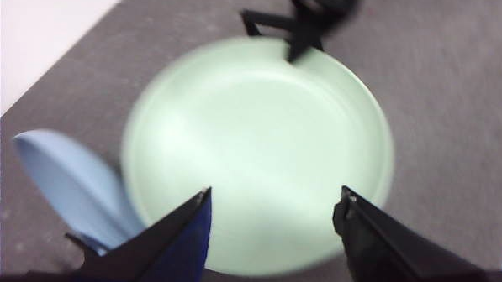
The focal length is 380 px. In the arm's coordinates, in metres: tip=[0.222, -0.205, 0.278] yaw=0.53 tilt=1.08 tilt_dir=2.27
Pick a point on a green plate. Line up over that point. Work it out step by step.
Green plate: at (251, 126)
Spot straight below the gripper: below the picture
Error right in the picture: about -0.066 m
Error up in the picture: about 0.155 m
Picture right, in the arm's axes = (cos(yaw), sin(yaw)) = (cos(0.53), sin(0.53)) = (0.863, 0.506)
Picture up, in the arm's axes = (-sin(yaw), cos(yaw)) = (-0.506, 0.863)
Move = error right * picture right + error up * picture up = -0.066 * (0.863, 0.506) + 0.155 * (-0.506, 0.863) = (-0.135, 0.100) m
New position = tip + move = (0.222, -0.205) + (-0.135, 0.100) = (0.087, -0.105) m
Length of the move = sqrt((-0.135)^2 + 0.100^2) = 0.168 m
Lined up already (within 0.02 m)? 0.168 >= 0.02, so no
